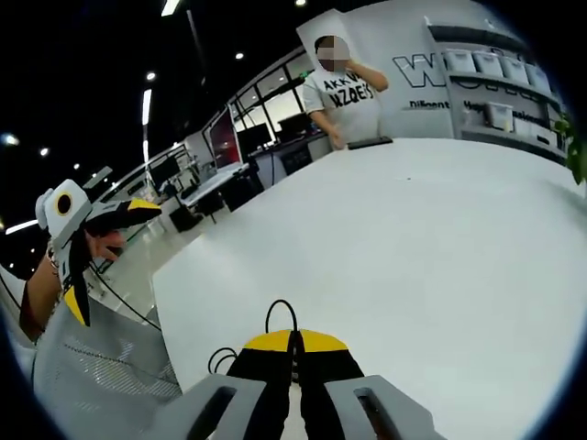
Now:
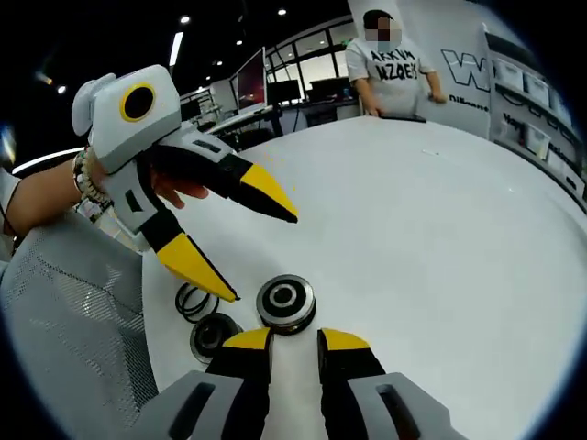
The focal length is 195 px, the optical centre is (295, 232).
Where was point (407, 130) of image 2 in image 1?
[377, 158]
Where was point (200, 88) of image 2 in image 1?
[175, 144]
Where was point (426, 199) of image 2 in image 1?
[401, 234]
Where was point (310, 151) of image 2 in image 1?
[291, 206]
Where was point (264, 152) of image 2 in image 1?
[248, 211]
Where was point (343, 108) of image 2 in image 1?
[314, 143]
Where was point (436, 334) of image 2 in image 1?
[423, 352]
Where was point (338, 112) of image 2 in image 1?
[310, 148]
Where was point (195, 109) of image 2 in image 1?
[174, 166]
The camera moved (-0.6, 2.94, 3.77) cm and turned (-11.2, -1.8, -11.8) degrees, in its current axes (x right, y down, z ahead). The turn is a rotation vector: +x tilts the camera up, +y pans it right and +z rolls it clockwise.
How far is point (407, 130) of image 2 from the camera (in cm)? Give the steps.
In image 1: (377, 158)
Lens distortion: too large to triangulate
Depth by eye ~ 48.6 cm
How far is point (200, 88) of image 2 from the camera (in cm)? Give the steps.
In image 1: (175, 144)
Lens distortion: too large to triangulate
Depth by eye ~ 363.2 cm
